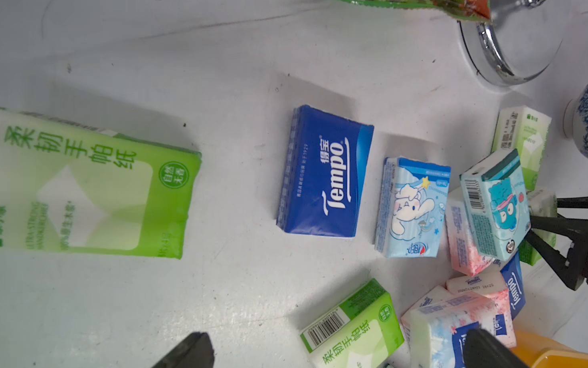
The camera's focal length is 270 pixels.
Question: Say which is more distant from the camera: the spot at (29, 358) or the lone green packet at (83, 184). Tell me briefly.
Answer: the spot at (29, 358)

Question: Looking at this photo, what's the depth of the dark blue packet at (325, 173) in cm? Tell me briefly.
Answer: Roughly 16.5 cm.

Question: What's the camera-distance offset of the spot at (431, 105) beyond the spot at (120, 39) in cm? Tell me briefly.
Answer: Close to 7.5 cm.

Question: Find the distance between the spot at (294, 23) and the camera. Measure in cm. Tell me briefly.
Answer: I'd estimate 17.6 cm.

